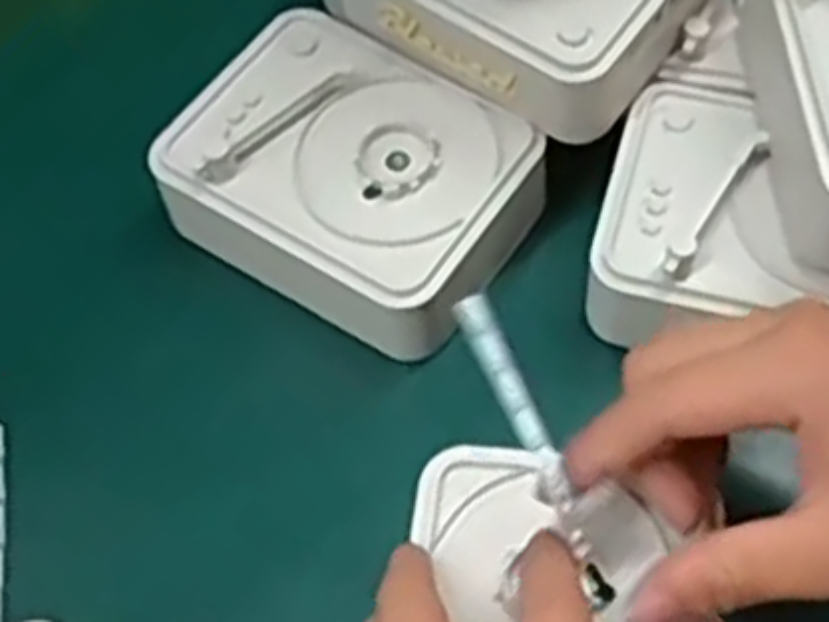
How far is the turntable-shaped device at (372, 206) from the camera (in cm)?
48.7
